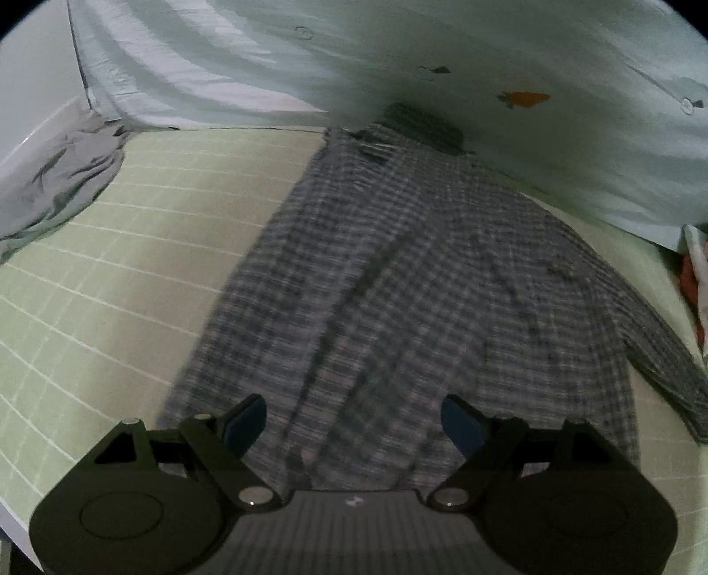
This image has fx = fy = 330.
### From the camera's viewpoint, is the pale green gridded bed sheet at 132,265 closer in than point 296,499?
no

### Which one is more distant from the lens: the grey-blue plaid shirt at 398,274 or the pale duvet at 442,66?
pale duvet

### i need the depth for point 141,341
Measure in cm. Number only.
22.6

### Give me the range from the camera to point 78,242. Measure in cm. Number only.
28.0

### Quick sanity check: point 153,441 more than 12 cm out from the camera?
no

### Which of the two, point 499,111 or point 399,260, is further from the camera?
point 499,111

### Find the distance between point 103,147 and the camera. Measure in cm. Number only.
37.7

